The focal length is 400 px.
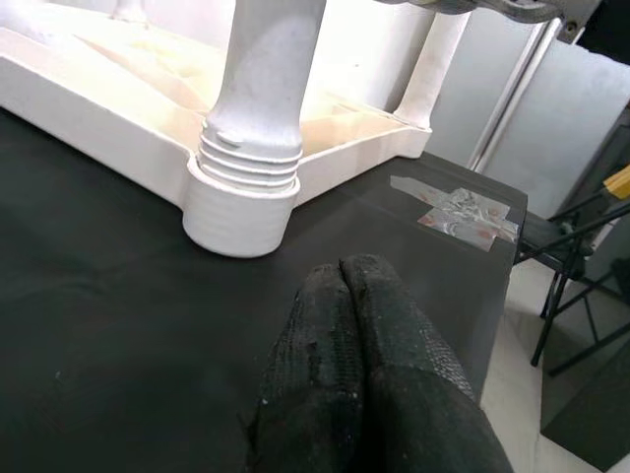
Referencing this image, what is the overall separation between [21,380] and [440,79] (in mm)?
548

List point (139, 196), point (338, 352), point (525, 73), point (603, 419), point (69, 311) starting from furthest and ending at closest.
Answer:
point (525, 73), point (603, 419), point (139, 196), point (69, 311), point (338, 352)

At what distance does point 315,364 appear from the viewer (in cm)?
6.1

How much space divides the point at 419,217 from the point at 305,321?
12.48 inches

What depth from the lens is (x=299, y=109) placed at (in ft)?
0.633

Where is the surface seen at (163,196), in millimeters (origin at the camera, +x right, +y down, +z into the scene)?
(-87, -21, 228)

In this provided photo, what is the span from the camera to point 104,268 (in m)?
0.179

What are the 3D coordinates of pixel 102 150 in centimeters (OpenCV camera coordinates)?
(-12.6, -4.9, 23.7)

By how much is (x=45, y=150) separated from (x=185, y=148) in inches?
4.00

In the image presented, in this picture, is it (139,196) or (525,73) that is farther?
(525,73)

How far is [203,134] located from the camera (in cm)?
18.8

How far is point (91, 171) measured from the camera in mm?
236

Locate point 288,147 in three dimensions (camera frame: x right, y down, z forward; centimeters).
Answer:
(-1.3, -4.1, 19.3)

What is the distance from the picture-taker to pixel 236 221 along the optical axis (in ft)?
0.642

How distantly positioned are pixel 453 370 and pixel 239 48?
6.04 inches

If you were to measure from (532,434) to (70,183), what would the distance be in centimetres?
110.3

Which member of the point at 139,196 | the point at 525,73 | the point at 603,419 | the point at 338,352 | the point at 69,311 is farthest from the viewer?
the point at 525,73

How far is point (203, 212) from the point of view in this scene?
19.6 centimetres

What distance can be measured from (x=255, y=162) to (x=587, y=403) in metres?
1.017

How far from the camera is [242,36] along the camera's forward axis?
0.539 feet

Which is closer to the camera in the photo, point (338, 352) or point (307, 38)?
point (338, 352)

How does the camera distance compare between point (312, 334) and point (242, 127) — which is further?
point (242, 127)

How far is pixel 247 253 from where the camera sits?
21.0 cm
